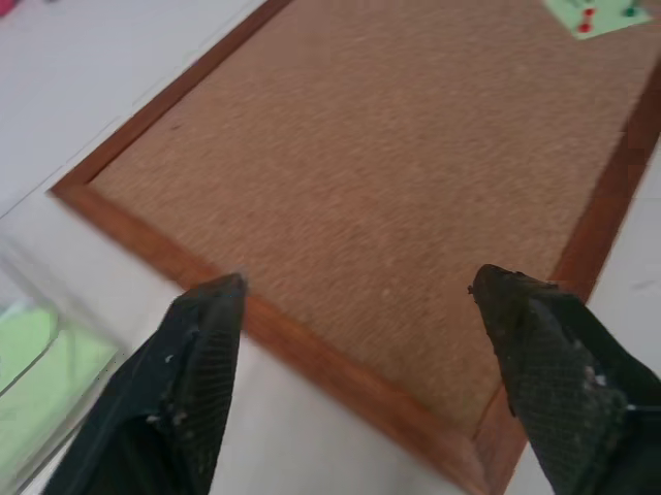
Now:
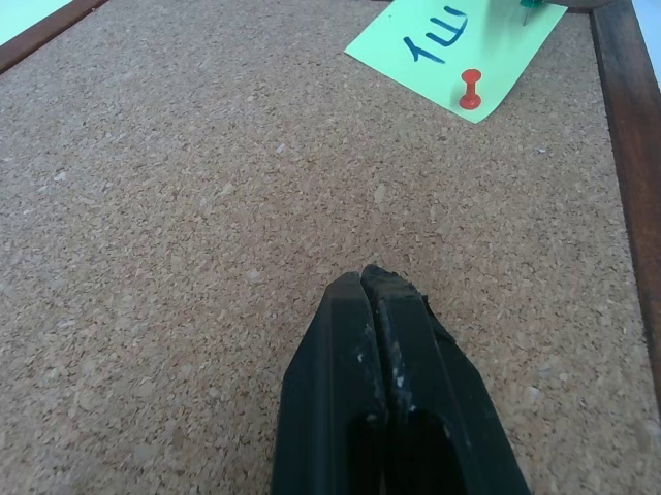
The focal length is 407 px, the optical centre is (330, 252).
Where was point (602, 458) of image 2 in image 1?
[574, 168]
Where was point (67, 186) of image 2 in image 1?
[366, 44]
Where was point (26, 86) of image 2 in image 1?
out of view
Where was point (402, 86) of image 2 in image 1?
[546, 17]
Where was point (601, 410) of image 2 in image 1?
[581, 157]
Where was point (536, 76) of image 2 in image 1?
[632, 21]
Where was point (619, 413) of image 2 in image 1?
[588, 158]
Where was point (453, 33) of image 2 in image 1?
out of view
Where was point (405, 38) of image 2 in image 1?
out of view
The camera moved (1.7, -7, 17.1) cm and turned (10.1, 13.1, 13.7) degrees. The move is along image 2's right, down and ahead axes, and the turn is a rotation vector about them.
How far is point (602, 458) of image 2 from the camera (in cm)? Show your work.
Same point in image 1: (574, 168)
Lens distortion: small
Without the rotation = (574, 168) rotated by (-10.1, -13.1, -13.7) degrees = (442, 207)
Parallax in y = 207 - 458 = -251 px
Pixels from centre = 207 - 252 = -45 px
Depth = (focal length * move down - pixels from centre * move ahead) / parallax = (407 * (-7) - (-45) * 17.1) / (-251) = (-2849 - (-769.5)) / (-251) = -2079.5 / (-251) = 8.3 cm
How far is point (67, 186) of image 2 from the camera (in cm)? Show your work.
Same point in image 1: (366, 44)
Lens distortion: small
Without the rotation = (366, 44) rotated by (-10.1, -13.1, -13.7) degrees = (234, 133)
Parallax in x = 234 - 67 = 167 px
Pixels from centre = 234 - 330 = -96 px
Depth = (focal length * move right - pixels from centre * move ahead) / parallax = (407 * 1.7 - (-96) * 17.1) / 167 = (691.9 - (-1641.6)) / 167 = 2333.5 / 167 = 14.0 cm
